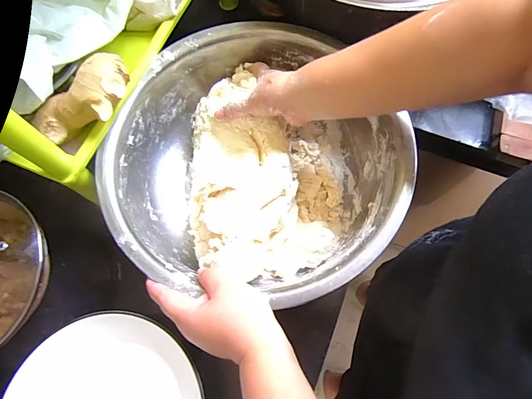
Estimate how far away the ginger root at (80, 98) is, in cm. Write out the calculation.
Edges: (123, 61), (49, 140)
True span ≈ 11.4 cm
Span in the image = √((123 - 49)² + (140 - 61)²) = 108 px
Focal length ≈ 340 px
Distance = focal length × true span / span in the image = 340 × 11.4 / 108 = 35.9 cm
